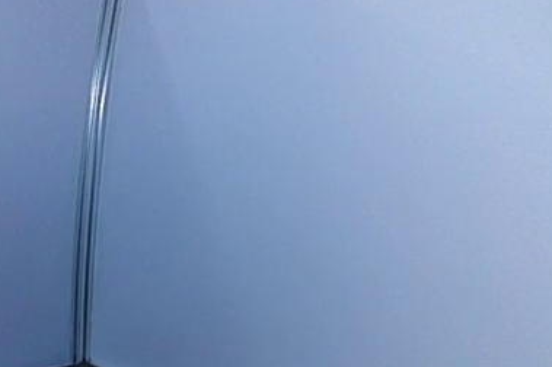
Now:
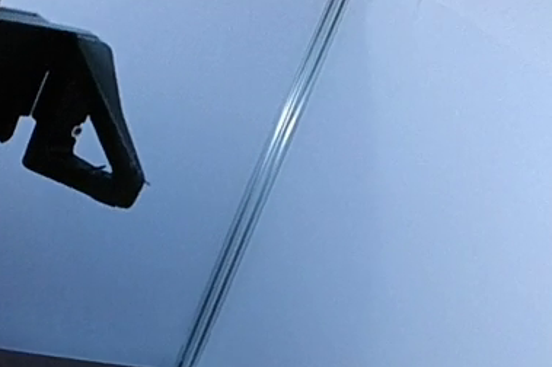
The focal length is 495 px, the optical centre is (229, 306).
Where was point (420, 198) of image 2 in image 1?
[227, 133]
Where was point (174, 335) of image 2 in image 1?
[59, 331]
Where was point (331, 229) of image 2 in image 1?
[160, 187]
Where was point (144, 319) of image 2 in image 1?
[26, 326]
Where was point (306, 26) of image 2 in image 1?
[91, 10]
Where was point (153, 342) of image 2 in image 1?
[42, 344]
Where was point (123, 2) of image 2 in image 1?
out of view
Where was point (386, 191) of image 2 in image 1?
[197, 137]
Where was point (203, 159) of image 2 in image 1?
[29, 164]
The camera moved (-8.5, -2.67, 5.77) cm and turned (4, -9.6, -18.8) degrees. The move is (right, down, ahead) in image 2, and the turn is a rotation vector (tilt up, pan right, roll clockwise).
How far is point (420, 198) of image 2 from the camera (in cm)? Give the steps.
In image 1: (227, 133)
Lens distortion: too large to triangulate
Depth by eye ≈ 69.3 cm
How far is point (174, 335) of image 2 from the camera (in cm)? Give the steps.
In image 1: (59, 331)
Lens distortion: too large to triangulate
Depth by eye ≈ 95.8 cm
